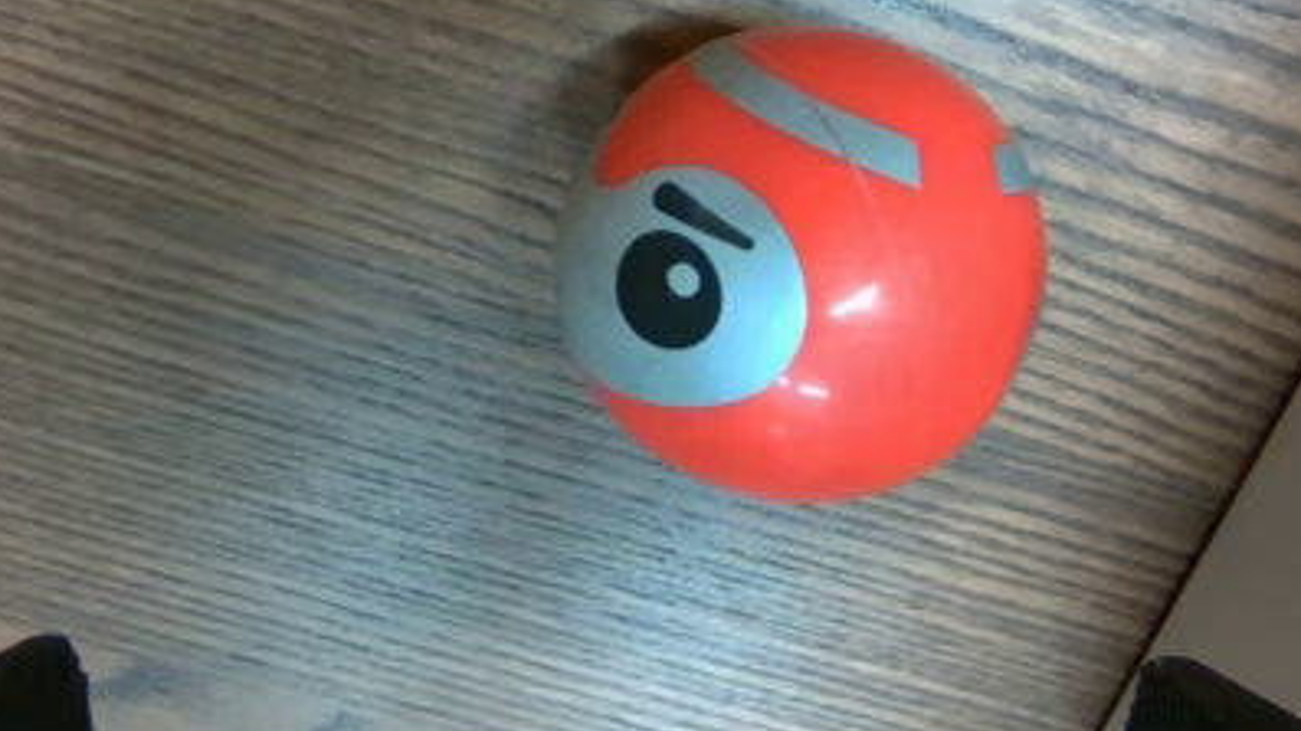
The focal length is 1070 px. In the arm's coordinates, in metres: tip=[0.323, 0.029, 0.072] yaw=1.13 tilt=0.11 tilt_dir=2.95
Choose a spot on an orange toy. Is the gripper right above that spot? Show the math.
Orange toy: at (801, 237)
Where the gripper would land: (622, 354)
Error right in the picture ≈ 0.018 m
Error up in the picture ≈ 0.036 m
Picture right, in the arm's axes = (cos(yaw), sin(yaw)) = (cos(1.13), sin(1.13)) = (0.427, 0.904)
Picture up, in the arm's axes = (-sin(yaw), cos(yaw)) = (-0.904, 0.427)
Move = error right * picture right + error up * picture up = 0.018 * (0.427, 0.904) + 0.036 * (-0.904, 0.427) = (-0.025, 0.032) m
Goal = tip + move = (0.323, 0.029) + (-0.025, 0.032) = (0.298, 0.061) m
Distance to move = sqrt((-0.025)^2 + 0.032^2) = 0.041 m
Lined up (within 0.02 m)? 0.041 >= 0.02, so no
